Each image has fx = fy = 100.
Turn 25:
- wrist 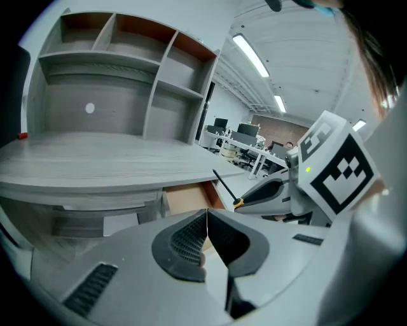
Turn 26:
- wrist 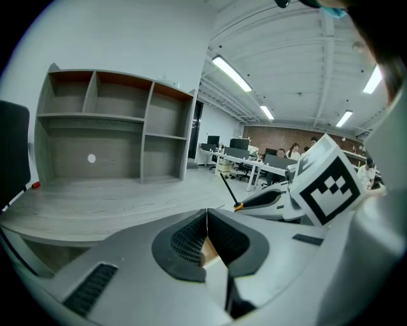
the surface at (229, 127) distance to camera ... 4575 millimetres.
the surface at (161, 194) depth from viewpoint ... 432 millimetres.
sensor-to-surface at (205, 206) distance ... 402 millimetres.
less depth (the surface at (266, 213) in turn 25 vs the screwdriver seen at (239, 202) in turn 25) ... The surface at (266, 213) in turn 25.
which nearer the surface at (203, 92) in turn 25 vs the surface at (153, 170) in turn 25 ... The surface at (153, 170) in turn 25.
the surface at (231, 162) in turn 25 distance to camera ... 3125 millimetres.
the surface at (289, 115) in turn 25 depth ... 3307 millimetres.
